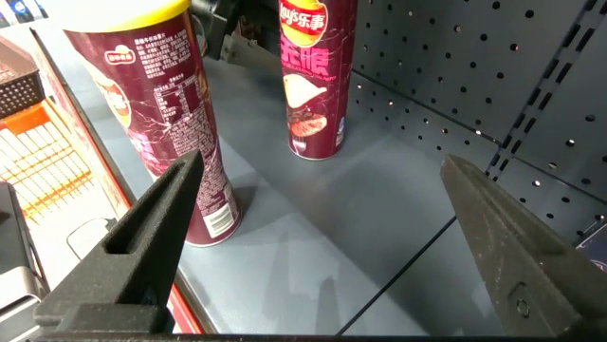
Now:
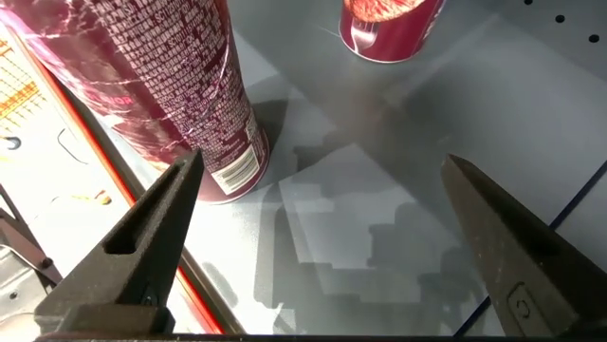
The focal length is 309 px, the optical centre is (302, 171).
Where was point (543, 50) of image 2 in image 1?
[418, 153]
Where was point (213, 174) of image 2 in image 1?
[204, 217]
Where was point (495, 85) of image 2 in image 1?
[387, 174]
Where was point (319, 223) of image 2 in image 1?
[270, 257]
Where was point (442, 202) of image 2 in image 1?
[349, 242]
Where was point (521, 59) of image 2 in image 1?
[404, 158]
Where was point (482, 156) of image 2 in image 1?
[377, 215]
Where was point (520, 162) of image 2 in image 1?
[401, 218]
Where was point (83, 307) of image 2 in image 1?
on the gripper
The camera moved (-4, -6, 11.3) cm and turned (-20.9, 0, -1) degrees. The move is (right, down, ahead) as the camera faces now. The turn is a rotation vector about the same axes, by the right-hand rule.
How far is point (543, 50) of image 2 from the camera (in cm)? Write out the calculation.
Match in image 1: (418, 153)
Lens distortion: small
Corrected for the turn = (418, 153) rotated by (20.9, 0, 1) degrees = (430, 34)
Shift in x = 430 − 543 = -113 px
Pixels from centre = 430 − 302 = 128 px
Depth = (focal length × move right − pixels from centre × move ahead) / shift = (309 × (-4) − 128 × 11.3) / (-113) = (-1236 − 1446.4) / (-113) = -2682.4 / (-113) = 23.7 cm
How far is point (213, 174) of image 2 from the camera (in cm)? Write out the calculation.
Match in image 1: (204, 217)
Lens distortion: small
Corrected for the turn = (204, 217) rotated by (20.9, 0, 1) degrees = (203, 101)
Shift in y = 101 − 174 = -73 px
Pixels from centre = 101 − 171 = -70 px
Depth = (focal length × move down − pixels from centre × move ahead) / shift = (309 × (-6) − (-70) × 11.3) / (-73) = (-1854 − (-791)) / (-73) = -1063 / (-73) = 14.6 cm
